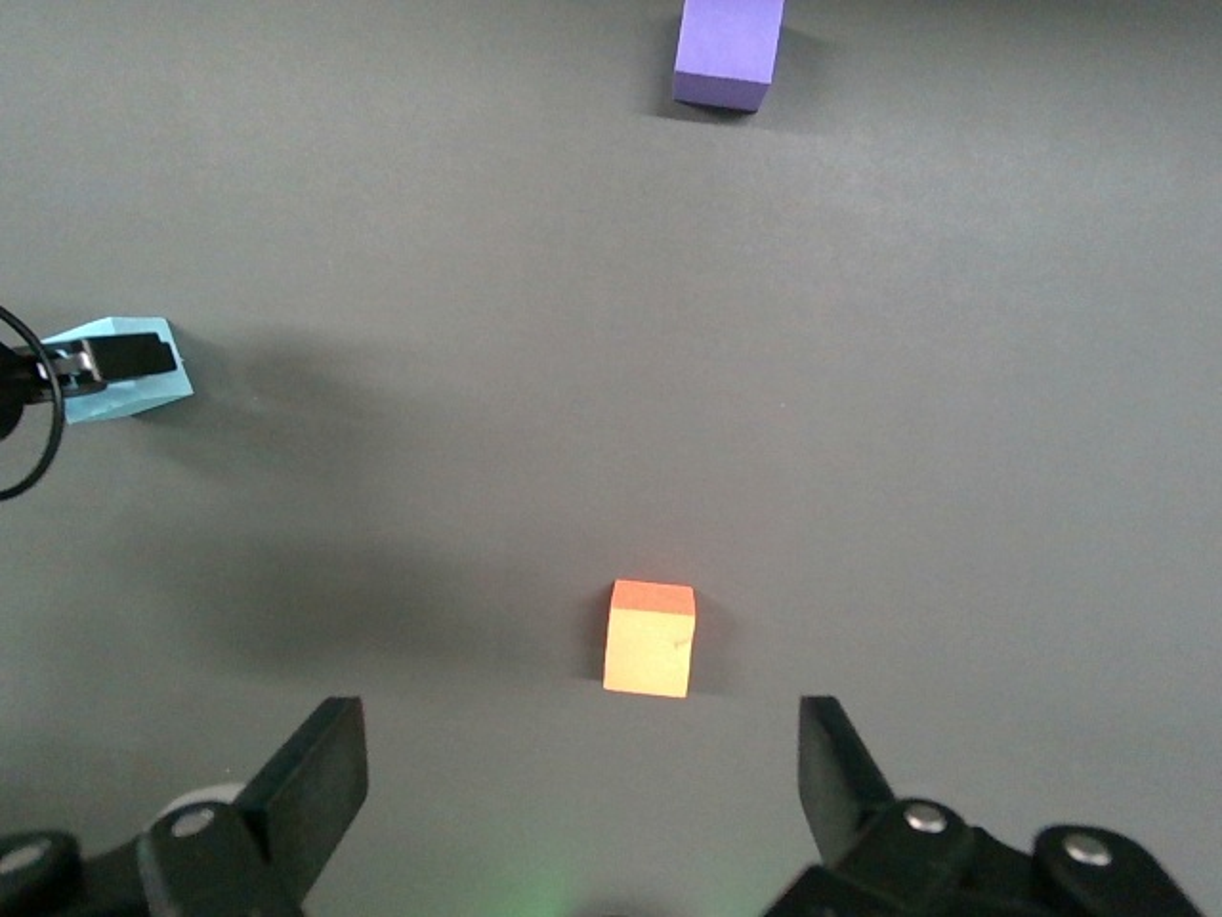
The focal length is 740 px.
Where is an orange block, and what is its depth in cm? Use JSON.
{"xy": [652, 629], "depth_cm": 52.8}
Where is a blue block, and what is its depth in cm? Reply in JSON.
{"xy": [134, 396], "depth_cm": 52.6}
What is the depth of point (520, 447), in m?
0.568
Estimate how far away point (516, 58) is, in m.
0.522
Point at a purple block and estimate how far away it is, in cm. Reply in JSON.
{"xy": [728, 37], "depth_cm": 46.0}
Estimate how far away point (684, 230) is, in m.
0.534
